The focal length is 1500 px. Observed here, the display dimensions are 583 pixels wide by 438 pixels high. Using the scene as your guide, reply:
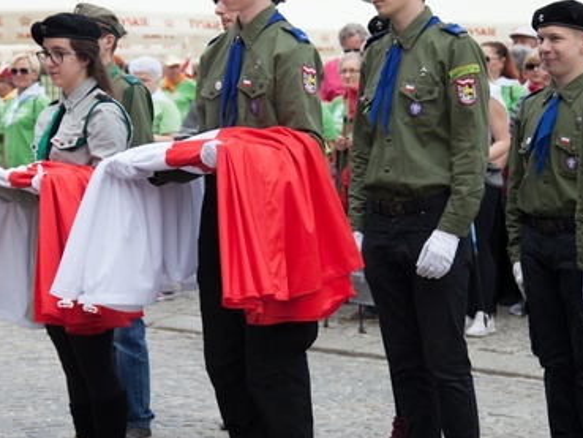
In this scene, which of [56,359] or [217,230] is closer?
[217,230]

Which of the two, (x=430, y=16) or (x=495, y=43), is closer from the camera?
(x=430, y=16)

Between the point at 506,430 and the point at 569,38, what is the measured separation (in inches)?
83.9

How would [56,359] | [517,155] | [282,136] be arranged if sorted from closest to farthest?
1. [282,136]
2. [517,155]
3. [56,359]

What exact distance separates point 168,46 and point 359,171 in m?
12.1

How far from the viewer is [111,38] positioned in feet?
23.3

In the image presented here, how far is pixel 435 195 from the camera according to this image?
5.69 m

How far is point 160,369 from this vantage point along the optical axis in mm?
9468

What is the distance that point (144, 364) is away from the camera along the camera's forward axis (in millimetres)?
7584

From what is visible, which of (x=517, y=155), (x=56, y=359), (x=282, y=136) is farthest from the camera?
(x=56, y=359)

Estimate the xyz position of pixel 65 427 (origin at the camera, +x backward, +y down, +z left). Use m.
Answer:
(-7.71, 1.08, 1.17)

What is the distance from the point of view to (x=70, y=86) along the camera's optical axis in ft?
20.7

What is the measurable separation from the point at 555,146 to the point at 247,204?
1.73 meters

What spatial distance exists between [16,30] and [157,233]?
37.2 feet

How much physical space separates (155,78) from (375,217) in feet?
21.5

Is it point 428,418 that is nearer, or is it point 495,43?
point 428,418

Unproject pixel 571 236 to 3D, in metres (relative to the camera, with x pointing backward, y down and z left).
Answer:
(-6.24, 0.07, -1.16)

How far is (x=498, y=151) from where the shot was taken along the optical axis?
380 inches

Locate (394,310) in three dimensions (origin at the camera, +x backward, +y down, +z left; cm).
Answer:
(-586, 36, -40)

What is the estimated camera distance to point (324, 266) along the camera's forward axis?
5.43 m

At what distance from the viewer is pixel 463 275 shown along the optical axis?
18.9 feet

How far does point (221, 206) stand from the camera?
5226mm

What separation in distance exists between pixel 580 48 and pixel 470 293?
152 inches
